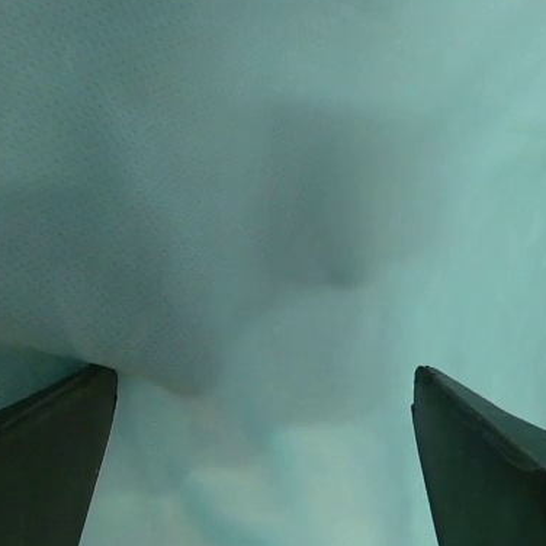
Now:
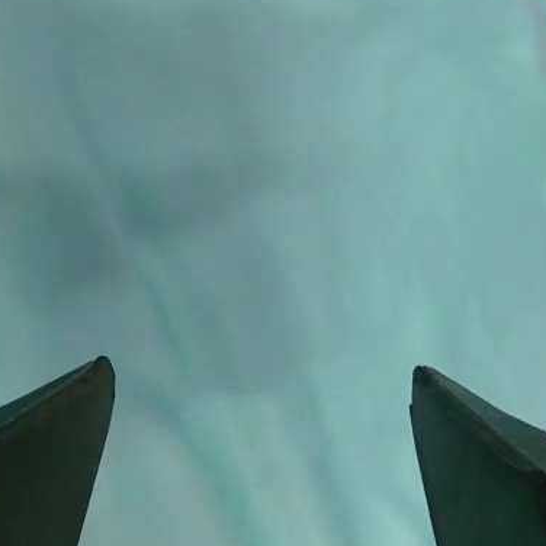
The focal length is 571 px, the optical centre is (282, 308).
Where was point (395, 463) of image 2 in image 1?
hidden
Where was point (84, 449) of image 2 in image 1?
on the gripper
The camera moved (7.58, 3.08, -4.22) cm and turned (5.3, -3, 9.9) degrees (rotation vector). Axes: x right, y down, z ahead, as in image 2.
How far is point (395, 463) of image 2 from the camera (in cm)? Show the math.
In image 1: hidden, so can't triangulate
Depth ≈ 34.8 cm
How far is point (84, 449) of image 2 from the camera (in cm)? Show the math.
In image 1: it moves with the camera, so can't triangulate
Depth ≈ 12.9 cm
